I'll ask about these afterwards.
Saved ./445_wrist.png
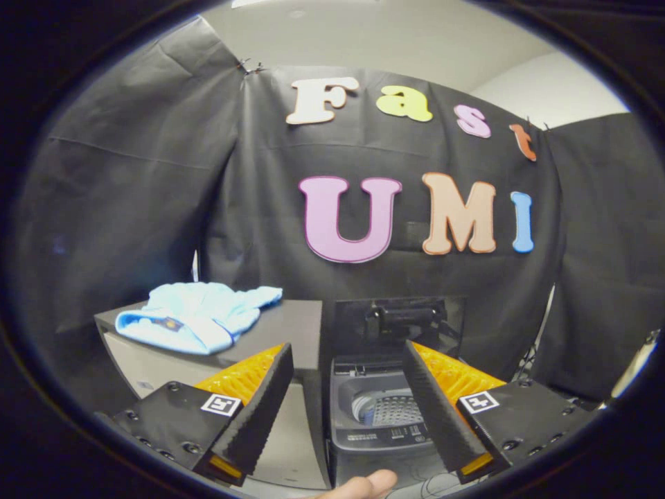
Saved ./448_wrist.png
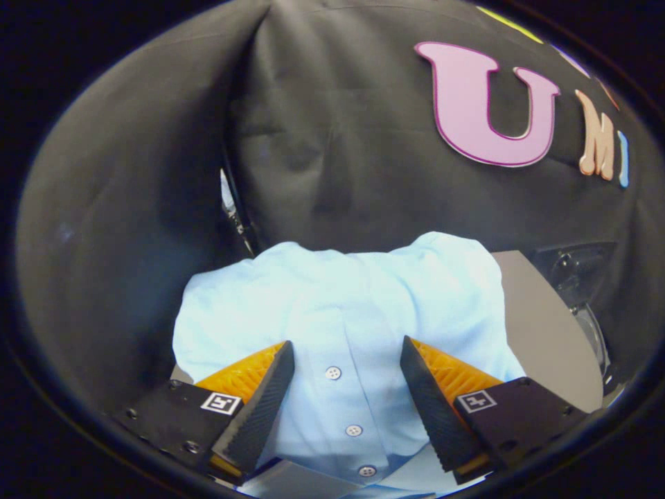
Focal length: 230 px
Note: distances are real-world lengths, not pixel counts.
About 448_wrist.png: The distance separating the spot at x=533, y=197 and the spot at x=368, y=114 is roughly 0.393 m.
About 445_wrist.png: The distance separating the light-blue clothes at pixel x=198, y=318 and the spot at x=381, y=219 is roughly 0.571 m.
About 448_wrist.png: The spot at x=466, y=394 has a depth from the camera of 0.059 m.
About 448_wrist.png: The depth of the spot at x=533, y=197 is 0.332 m.
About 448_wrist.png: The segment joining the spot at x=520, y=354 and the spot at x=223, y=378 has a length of 0.225 m.
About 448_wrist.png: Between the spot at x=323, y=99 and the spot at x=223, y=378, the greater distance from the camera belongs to the spot at x=323, y=99.
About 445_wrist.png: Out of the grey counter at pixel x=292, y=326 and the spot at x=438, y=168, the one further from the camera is the spot at x=438, y=168.
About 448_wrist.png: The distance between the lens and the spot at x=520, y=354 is 0.125 m.
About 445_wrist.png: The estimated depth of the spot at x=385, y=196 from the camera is 0.669 m.
